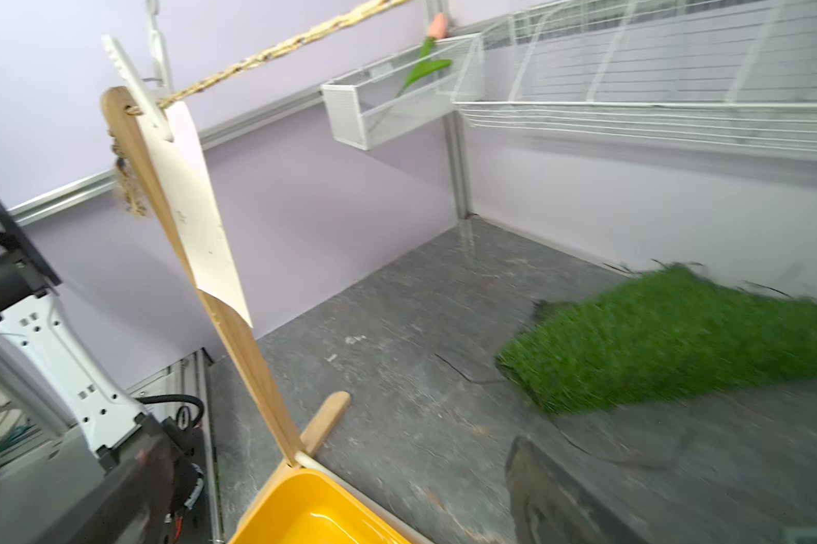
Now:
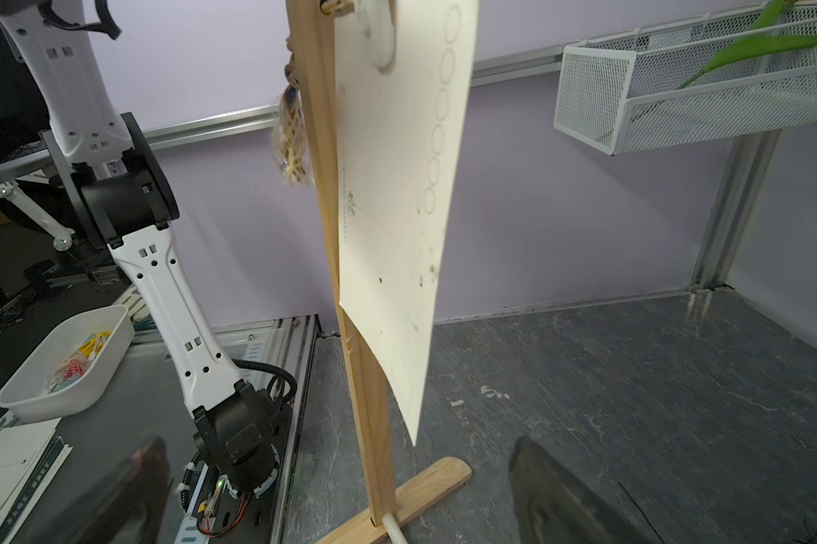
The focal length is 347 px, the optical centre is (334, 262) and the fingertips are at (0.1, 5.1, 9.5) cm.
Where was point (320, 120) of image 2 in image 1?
[146, 173]
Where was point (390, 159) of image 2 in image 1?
[190, 184]
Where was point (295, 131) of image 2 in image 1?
[131, 184]
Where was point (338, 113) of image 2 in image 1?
[155, 167]
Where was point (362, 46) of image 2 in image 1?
[154, 130]
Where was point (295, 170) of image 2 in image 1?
[139, 209]
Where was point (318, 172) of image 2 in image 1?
[154, 206]
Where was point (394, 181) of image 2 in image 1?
[196, 195]
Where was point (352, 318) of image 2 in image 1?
[208, 291]
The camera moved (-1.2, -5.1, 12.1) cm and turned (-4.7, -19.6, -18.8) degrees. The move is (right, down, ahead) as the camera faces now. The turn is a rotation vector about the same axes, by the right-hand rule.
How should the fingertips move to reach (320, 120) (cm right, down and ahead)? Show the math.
Same point in image 1: (146, 173)
Lens distortion: small
Without the rotation = (146, 173) rotated by (4.7, 19.6, 18.8) degrees = (314, 119)
Shift in x = 314 - 320 = -6 px, too small to triangulate
Depth by eye ≈ 16.6 cm
Right of the camera ≈ -0.7 cm
Down from the camera ≈ -6.3 cm
Offset = (right, down, depth) - fingertips = (-0.7, -6.3, 16.6) - (0.1, 5.1, 9.5) = (-0.8, -11.4, 7.1) cm
If I closed now, would that point be between the fingertips? no
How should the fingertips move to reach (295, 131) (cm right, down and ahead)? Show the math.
Same point in image 1: (131, 184)
Lens distortion: small
Without the rotation = (131, 184) rotated by (4.7, 19.6, 18.8) degrees = (299, 126)
Shift in y = 126 - 131 = -5 px, too small to triangulate
Depth by eye ≈ 17.9 cm
Right of the camera ≈ -2.0 cm
Down from the camera ≈ -6.3 cm
Offset = (right, down, depth) - fingertips = (-2.0, -6.3, 17.9) - (0.1, 5.1, 9.5) = (-2.1, -11.4, 8.4) cm
If I closed now, would that point be between the fingertips? no
